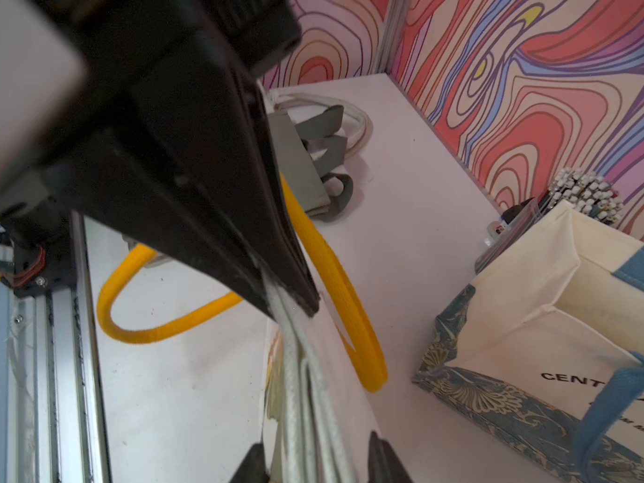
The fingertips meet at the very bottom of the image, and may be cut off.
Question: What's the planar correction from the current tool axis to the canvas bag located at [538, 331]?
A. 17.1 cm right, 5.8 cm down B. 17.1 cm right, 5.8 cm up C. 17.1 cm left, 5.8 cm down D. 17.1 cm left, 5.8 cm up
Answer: A. 17.1 cm right, 5.8 cm down

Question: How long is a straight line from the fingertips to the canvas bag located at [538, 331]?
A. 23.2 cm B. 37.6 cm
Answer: A. 23.2 cm

